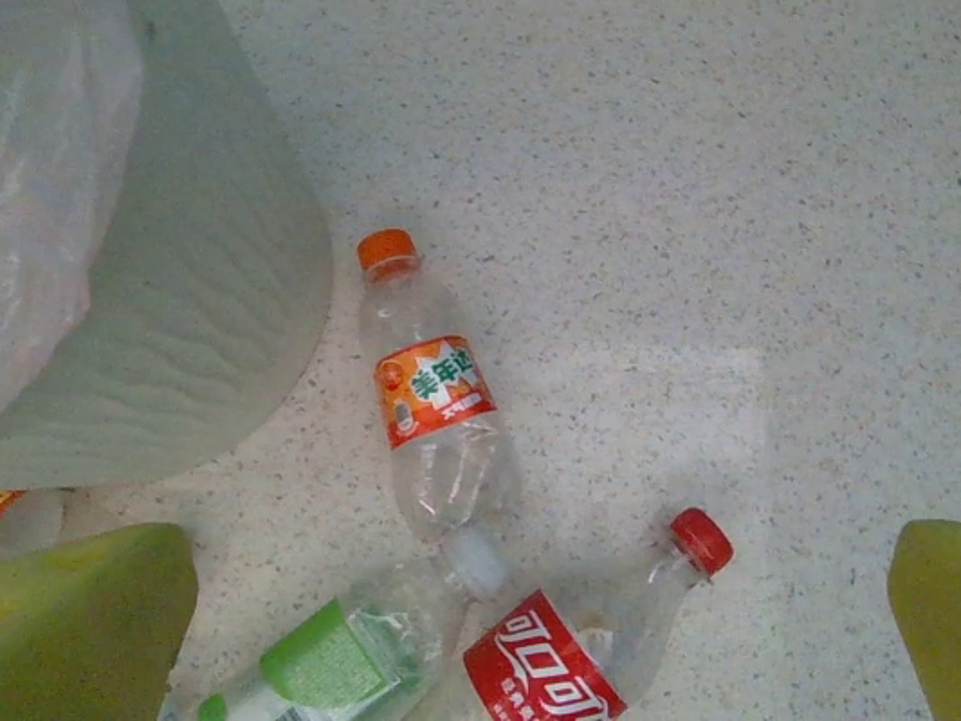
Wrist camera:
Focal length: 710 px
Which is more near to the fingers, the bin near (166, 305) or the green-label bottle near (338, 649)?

the bin

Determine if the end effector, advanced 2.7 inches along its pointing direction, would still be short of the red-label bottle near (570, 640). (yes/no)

yes

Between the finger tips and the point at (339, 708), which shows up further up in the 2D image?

the finger tips

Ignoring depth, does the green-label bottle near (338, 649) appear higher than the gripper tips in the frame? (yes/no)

no

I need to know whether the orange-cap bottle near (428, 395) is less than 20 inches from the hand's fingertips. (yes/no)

yes

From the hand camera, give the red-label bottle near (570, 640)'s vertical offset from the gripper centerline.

down 7.3 inches

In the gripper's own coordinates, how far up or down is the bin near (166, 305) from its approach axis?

down 1.2 inches

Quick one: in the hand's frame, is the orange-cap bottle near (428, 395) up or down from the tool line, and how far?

down 4.5 inches

